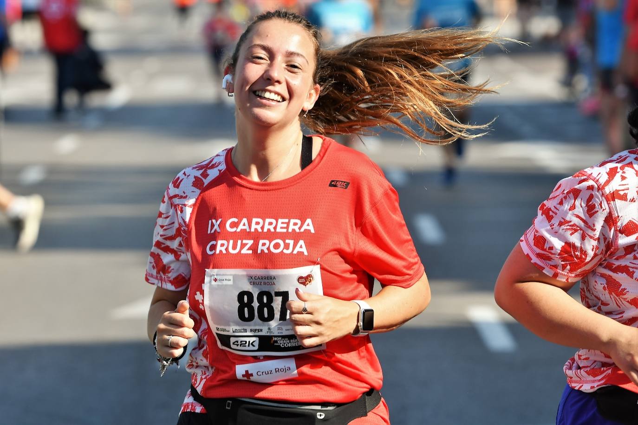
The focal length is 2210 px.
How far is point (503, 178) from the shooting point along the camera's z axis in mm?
25219

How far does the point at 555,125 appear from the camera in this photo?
34.4 metres

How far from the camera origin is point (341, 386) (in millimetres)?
6098

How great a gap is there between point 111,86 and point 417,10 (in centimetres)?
1247

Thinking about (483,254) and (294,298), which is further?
(483,254)

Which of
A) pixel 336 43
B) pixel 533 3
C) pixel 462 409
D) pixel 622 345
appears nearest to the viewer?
pixel 622 345

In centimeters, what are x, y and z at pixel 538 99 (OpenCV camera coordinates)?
(408, -211, 4109)

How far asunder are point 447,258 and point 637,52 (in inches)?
93.4

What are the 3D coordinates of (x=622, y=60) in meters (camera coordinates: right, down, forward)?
(2.58, -1.29, 18.75)

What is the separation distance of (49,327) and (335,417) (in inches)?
336

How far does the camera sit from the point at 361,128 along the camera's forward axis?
285 inches

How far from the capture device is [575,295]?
602 inches

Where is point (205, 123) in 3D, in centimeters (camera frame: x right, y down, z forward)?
(-185, -145, 3603)

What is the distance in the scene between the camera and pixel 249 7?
178ft

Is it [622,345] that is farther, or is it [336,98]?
[336,98]

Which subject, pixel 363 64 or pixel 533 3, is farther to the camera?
pixel 533 3

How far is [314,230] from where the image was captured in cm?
610

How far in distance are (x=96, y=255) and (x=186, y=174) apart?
39.0 ft

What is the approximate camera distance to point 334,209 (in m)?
6.16

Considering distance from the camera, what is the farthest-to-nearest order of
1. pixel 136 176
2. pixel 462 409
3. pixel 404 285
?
pixel 136 176 → pixel 462 409 → pixel 404 285

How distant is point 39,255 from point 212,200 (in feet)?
40.5

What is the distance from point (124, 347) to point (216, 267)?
757 centimetres

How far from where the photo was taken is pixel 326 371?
6.11 metres
